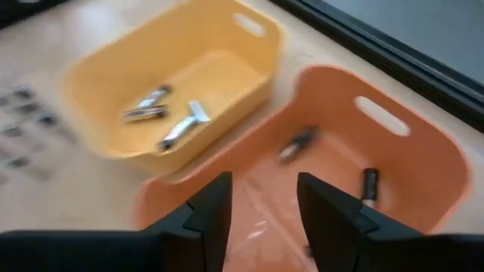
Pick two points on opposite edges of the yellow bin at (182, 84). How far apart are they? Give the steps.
Actual size ≈ 19.9 cm
Opposite edges: (86, 139), (280, 28)
Size in the image = √((280 − 86)² + (139 − 28)²) = 224 px
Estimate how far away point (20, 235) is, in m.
0.034
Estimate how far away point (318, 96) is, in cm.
22.7
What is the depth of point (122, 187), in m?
0.254
